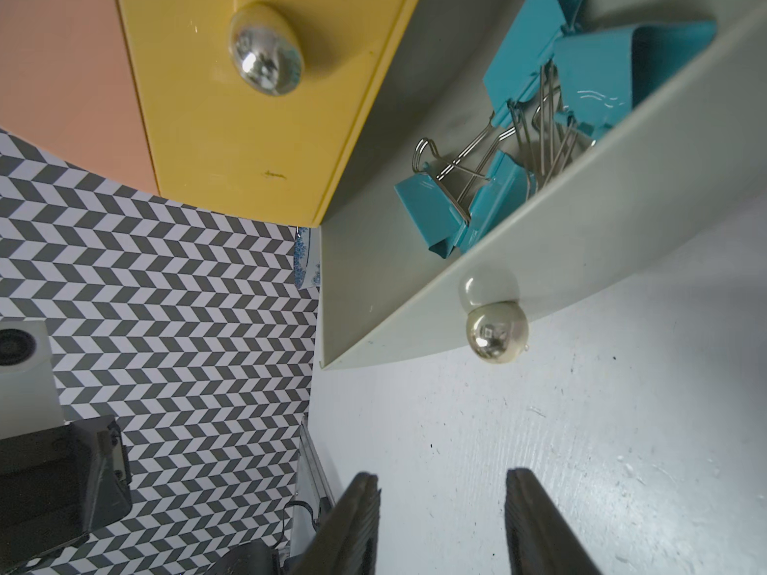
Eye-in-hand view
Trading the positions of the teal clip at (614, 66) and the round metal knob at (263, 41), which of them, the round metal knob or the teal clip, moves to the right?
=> the round metal knob
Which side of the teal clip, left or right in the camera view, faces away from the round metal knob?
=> right
